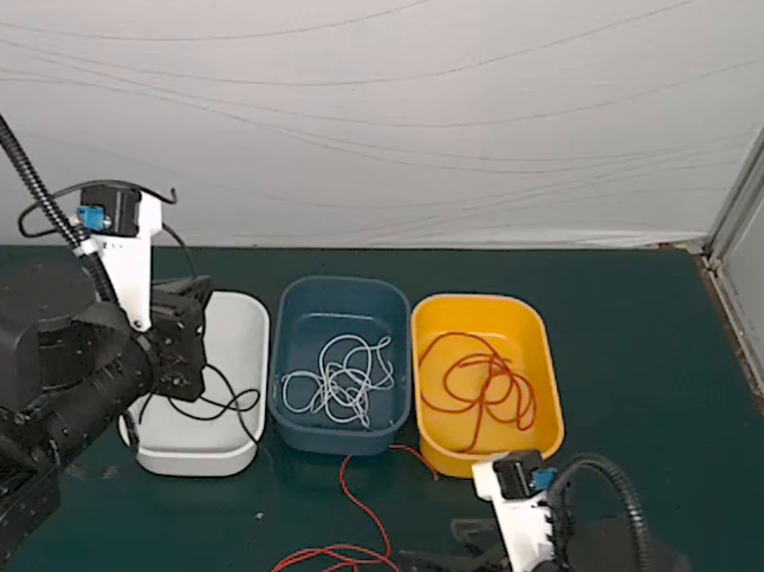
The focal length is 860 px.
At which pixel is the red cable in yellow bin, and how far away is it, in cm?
(459, 370), 110.0 cm
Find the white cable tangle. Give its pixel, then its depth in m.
(349, 365), 1.067 m
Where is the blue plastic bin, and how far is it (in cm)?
(340, 368), 106.2 cm
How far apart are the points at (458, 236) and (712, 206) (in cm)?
36.4
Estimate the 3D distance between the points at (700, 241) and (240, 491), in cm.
78.1
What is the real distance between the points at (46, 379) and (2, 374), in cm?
2.3
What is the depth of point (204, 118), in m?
1.091
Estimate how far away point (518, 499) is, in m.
0.635
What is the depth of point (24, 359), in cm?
43.5
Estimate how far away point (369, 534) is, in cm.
95.8
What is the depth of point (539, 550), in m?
0.654
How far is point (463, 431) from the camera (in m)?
1.042
